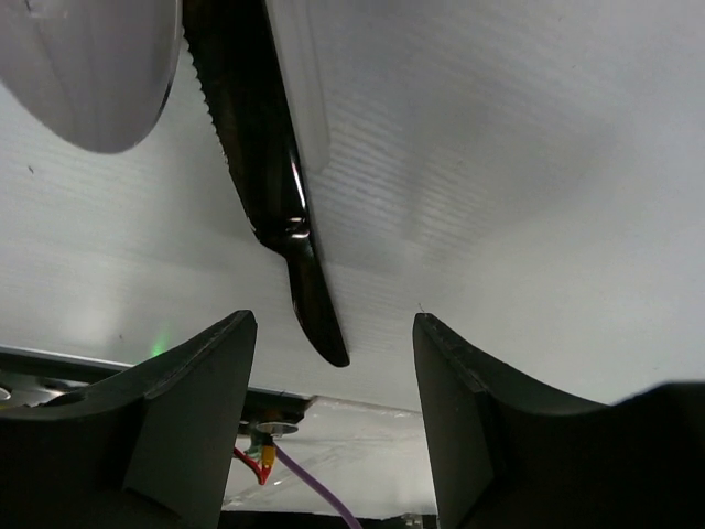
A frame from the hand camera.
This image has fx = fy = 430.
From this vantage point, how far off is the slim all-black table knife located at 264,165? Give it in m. 0.116 metres, roughly.
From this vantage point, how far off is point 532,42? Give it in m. 0.093 metres, roughly.
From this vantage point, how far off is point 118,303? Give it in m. 0.182 metres, roughly.
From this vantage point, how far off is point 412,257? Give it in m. 0.156 metres, roughly.
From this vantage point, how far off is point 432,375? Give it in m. 0.114 metres, roughly.
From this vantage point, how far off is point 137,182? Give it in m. 0.126 metres, roughly.
